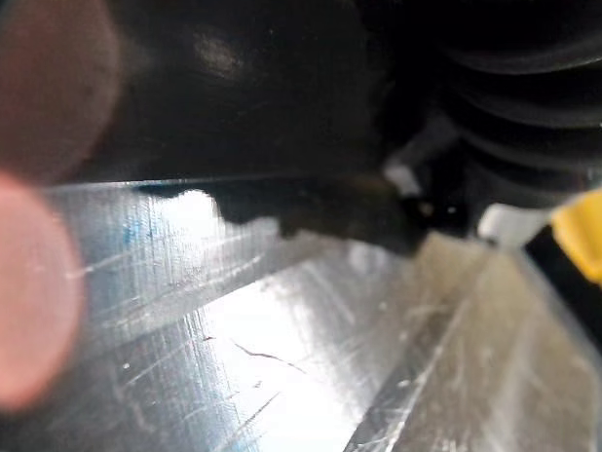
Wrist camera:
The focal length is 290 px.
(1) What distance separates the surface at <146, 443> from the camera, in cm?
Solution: 6.0 cm from the camera.
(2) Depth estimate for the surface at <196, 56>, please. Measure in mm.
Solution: It's about 66 mm away.
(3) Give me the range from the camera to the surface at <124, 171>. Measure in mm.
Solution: It's roughly 70 mm from the lens.
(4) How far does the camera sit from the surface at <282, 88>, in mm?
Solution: Looks like 76 mm.
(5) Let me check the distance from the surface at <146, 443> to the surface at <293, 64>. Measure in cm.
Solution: Somewhere around 9.2 cm.
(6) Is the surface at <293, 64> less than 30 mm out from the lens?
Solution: No
